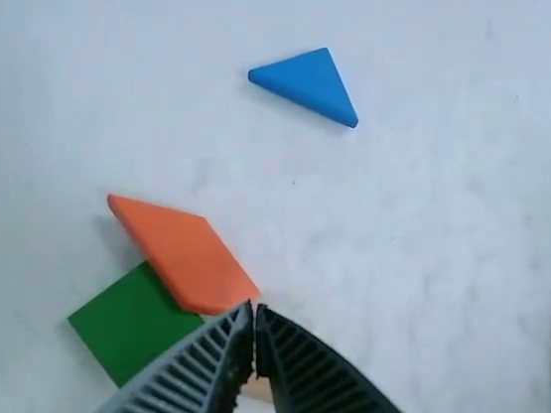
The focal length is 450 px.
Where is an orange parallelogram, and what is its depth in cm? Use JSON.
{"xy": [182, 252], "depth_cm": 15.3}
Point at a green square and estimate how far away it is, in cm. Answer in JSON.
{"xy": [128, 323], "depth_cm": 15.2}
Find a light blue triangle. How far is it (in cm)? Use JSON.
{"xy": [309, 85], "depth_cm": 17.3}
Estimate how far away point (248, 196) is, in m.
0.17
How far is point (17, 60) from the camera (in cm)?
17.3
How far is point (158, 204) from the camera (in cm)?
16.8
